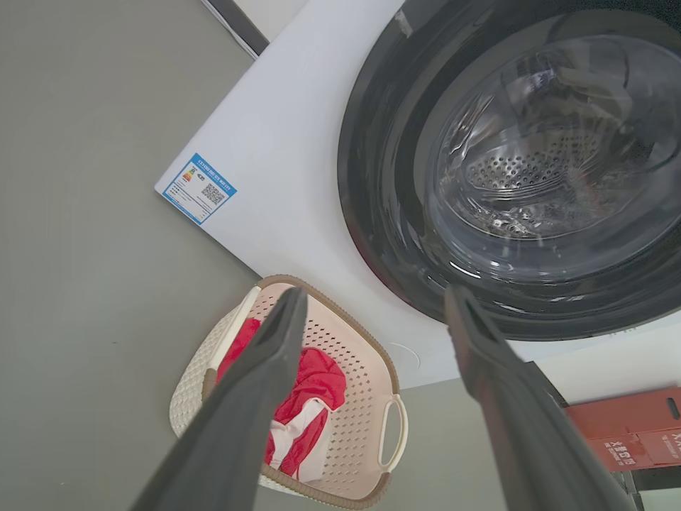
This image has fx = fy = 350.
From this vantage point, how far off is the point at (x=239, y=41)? 0.842 m
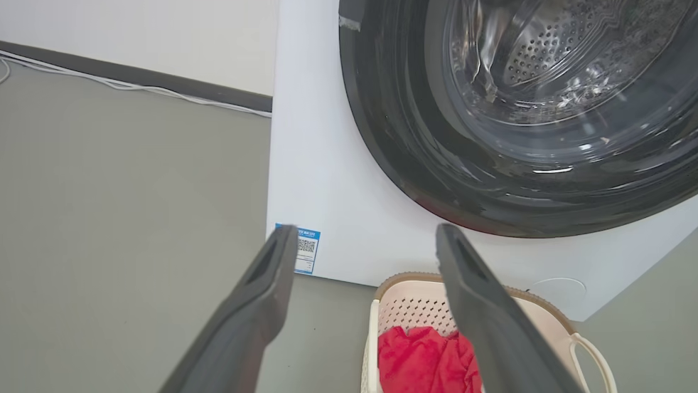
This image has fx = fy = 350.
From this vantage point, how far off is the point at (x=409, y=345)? 0.554 m
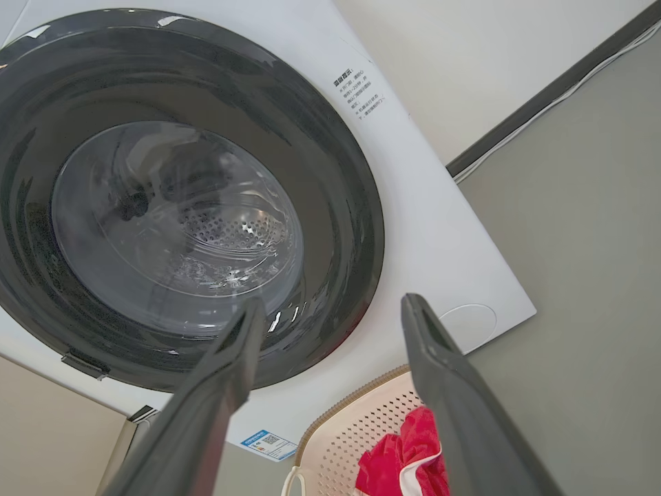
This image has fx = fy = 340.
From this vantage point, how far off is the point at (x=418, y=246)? 0.447 m
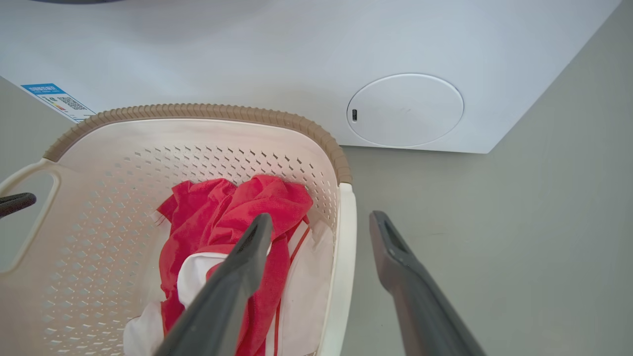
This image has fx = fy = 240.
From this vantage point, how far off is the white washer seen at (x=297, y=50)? 0.184 m
